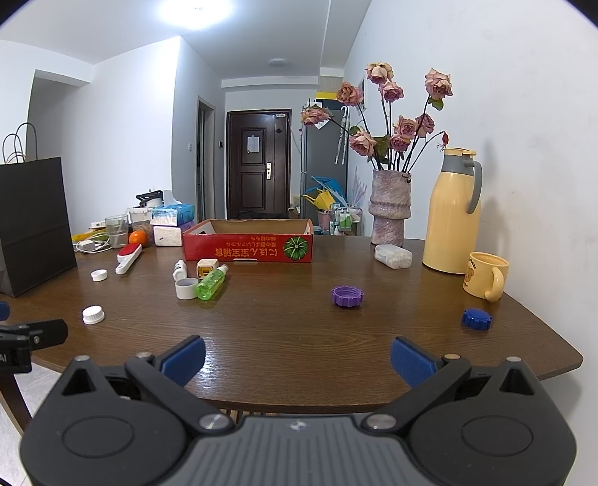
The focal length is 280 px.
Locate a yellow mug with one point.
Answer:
(486, 280)

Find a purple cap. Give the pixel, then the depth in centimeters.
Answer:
[347,296], 46.9 centimeters

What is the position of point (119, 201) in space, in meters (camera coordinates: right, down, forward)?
(-2.178, -0.556, 2.965)

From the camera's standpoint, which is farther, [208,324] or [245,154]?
[245,154]

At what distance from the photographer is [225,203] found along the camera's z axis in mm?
5171

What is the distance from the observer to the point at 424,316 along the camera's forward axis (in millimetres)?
440

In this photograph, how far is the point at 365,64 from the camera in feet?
7.23

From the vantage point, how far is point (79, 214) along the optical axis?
2997 mm

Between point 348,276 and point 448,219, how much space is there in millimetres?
289

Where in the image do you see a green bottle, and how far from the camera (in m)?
(211, 284), 0.496 m

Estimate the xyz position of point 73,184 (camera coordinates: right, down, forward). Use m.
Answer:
(-3.024, -0.882, 2.896)

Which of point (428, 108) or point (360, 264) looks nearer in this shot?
point (360, 264)

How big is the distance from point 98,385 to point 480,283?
618mm

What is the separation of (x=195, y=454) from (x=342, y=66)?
437.1 centimetres

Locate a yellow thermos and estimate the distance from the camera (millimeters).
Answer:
(453, 213), 616 millimeters

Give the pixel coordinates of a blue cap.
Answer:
(476, 319)

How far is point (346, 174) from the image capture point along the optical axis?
3399 millimetres

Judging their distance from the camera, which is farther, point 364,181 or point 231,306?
point 364,181

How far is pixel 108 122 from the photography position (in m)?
2.72

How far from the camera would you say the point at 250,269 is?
64.8 cm

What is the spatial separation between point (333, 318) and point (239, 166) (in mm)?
5017

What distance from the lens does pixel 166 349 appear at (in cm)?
33.3

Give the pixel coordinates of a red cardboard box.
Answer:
(249,246)
